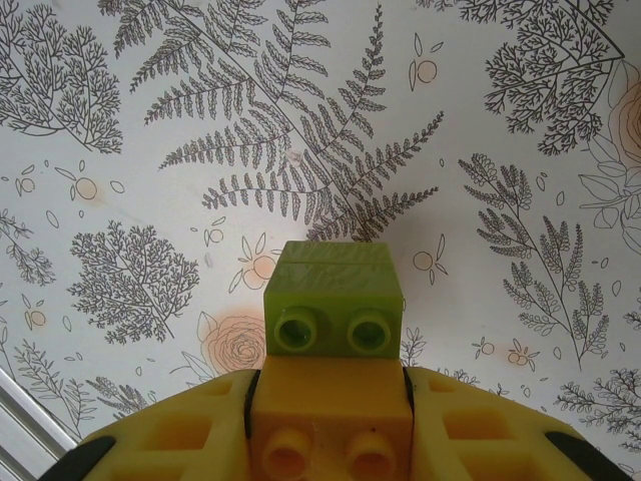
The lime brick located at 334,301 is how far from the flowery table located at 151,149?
10.9 centimetres

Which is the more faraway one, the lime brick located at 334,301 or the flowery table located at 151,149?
the flowery table

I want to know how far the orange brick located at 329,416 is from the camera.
7.6 centimetres

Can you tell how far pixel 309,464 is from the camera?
7.8 centimetres

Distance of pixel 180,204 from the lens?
16.2 centimetres

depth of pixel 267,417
7.6 centimetres

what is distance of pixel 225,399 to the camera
7.6 centimetres

